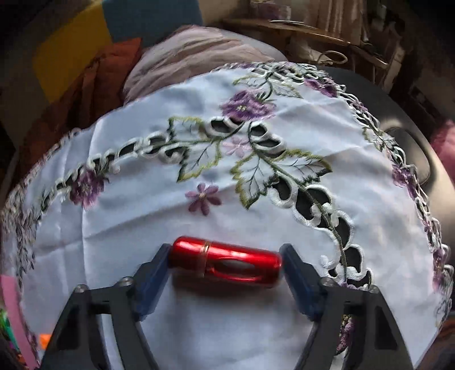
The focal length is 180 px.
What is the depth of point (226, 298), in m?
0.107
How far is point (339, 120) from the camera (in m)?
0.174
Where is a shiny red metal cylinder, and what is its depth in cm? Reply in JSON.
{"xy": [225, 261], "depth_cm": 9.7}
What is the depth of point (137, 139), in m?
0.177
